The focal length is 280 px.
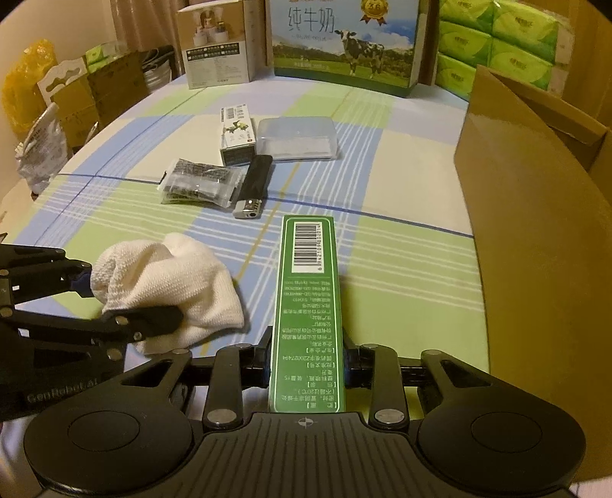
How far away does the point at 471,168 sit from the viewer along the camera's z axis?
0.787 feet

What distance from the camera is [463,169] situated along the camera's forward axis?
26.5cm

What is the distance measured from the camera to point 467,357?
0.165 meters

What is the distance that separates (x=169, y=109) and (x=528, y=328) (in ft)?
1.880

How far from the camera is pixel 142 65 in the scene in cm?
96.4

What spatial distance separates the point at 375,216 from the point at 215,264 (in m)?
0.142

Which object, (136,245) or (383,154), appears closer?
(136,245)

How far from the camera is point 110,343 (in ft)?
0.350

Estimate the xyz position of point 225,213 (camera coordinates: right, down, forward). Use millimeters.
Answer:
(-74, -48, 253)

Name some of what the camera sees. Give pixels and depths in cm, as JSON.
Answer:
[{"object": "open cardboard carton", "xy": [535, 230], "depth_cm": 12.4}, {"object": "green box", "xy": [307, 303], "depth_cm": 11.6}, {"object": "lighter", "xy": [253, 185], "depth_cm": 26.0}]

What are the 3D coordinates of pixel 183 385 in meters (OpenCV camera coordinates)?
(-0.036, 0.036, 0.075)

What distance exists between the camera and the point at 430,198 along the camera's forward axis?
10.18 inches

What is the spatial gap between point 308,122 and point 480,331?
320 mm

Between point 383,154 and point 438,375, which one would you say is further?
point 383,154

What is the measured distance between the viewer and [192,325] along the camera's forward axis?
16.8 centimetres

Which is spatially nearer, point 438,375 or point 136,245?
point 438,375

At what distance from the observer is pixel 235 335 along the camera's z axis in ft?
0.591

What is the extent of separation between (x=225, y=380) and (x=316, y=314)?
0.162 ft
